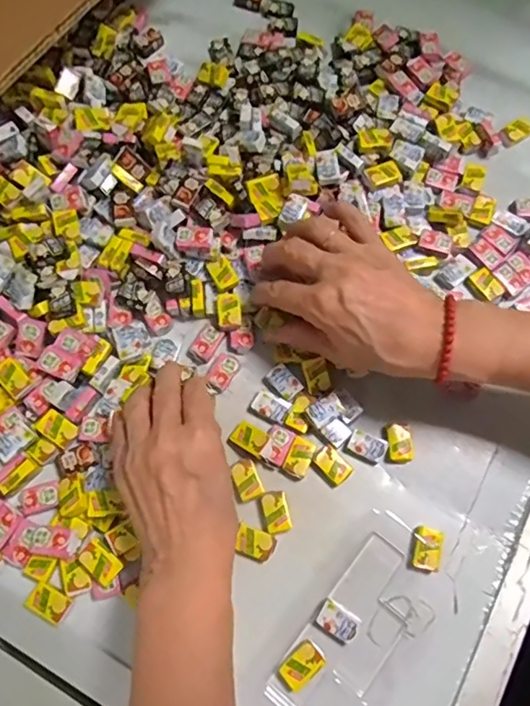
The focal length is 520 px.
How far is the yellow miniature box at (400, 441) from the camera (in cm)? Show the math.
Edge pixels: (398, 423), (398, 463)
True size ≈ 2.8 cm
Size in the image = 463 − 423 = 40 px
Depth = focal length × true size ÷ size in the image = 520 × 2.8 ÷ 40 = 36.4 cm
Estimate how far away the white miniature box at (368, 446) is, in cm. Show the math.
Edge pixels: (348, 439), (385, 455)
True size ≈ 2.7 cm
Size in the image = √((385 − 348)² + (455 − 439)²) = 40 px
Depth = focal length × true size ÷ size in the image = 520 × 2.7 ÷ 40 = 35.1 cm
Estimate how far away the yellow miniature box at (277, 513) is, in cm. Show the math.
Edge pixels: (271, 491), (278, 534)
True size ≈ 2.9 cm
Size in the image = √((278 − 271)² + (534 − 491)²) = 44 px
Depth = focal length × true size ÷ size in the image = 520 × 2.9 ÷ 44 = 34.3 cm
